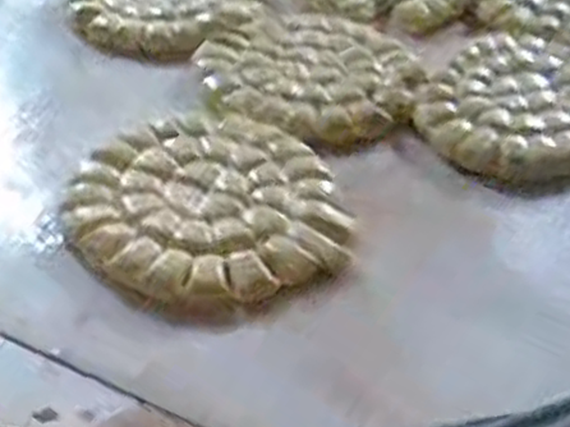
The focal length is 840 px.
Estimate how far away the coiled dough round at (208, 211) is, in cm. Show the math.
Endpoints: (61, 222), (355, 222)
Actual size ≈ 30.8 cm
Size in the image = 355 - 61 = 294 px
Distance from the camera = focal length × actual size / size in the image = 840 × 30.8 / 294 = 88.0 cm
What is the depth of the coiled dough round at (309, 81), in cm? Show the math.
Endpoints: (203, 41), (406, 120)
Actual size ≈ 27.4 cm
Size in the image = √((406 - 203)² + (120 - 41)²) = 218 px
Distance from the camera = focal length × actual size / size in the image = 840 × 27.4 / 218 = 105.6 cm
